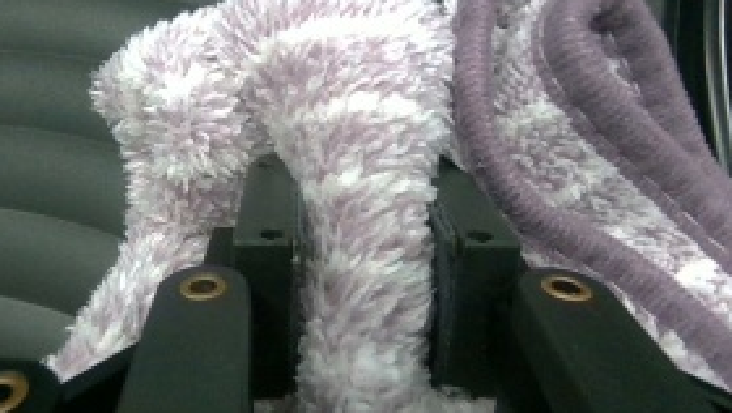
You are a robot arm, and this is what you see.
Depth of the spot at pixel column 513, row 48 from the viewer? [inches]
4.7 inches

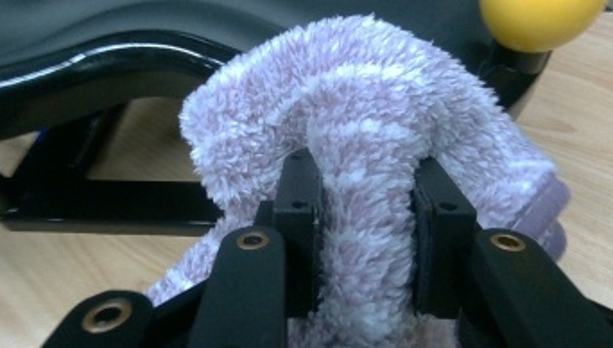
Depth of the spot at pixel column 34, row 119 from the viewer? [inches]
6.0 inches

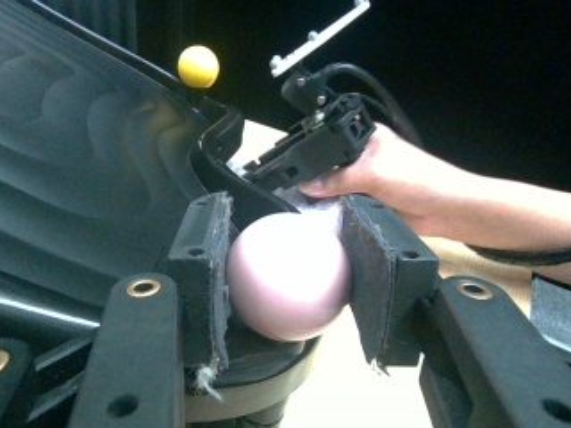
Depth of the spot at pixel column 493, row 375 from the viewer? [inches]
2.1 inches

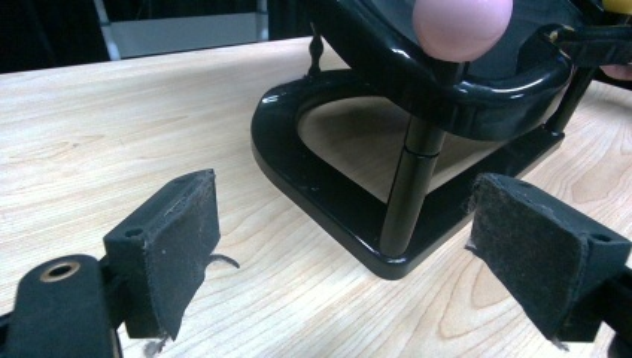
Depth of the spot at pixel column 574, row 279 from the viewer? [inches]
2.6 inches

